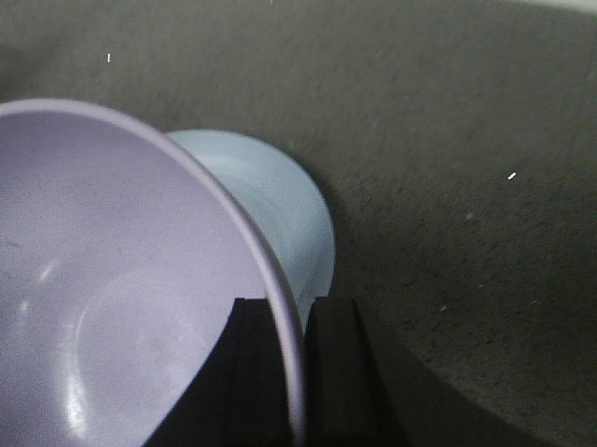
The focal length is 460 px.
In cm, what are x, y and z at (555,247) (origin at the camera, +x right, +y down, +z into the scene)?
(17.9, 2.7, 32.4)

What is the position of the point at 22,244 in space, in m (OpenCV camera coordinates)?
(-0.091, 0.012, 0.153)

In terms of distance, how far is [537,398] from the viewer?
273mm

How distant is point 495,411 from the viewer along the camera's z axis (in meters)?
0.27

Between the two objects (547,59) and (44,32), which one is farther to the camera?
(44,32)

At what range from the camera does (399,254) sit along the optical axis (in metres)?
0.33

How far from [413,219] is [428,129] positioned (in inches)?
3.62

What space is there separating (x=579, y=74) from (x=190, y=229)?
16.28 inches

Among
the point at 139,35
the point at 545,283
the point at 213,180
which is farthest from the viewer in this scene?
the point at 139,35

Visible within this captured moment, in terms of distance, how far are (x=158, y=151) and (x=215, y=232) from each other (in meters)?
0.03

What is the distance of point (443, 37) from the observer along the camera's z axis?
460 mm

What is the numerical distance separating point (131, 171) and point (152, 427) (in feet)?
0.28

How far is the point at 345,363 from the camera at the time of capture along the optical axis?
0.09m

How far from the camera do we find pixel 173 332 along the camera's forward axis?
0.16 meters

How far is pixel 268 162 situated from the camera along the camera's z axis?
358mm

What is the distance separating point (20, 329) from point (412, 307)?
230 millimetres

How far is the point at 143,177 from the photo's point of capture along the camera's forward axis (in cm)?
13.5

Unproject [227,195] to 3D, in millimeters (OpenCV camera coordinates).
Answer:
(-16, -3, 106)

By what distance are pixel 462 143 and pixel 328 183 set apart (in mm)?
116

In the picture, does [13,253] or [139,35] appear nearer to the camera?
[13,253]

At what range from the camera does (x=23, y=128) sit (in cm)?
12.2

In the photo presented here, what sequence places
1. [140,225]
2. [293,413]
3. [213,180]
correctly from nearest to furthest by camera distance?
[293,413] < [213,180] < [140,225]

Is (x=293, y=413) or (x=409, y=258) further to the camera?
(x=409, y=258)
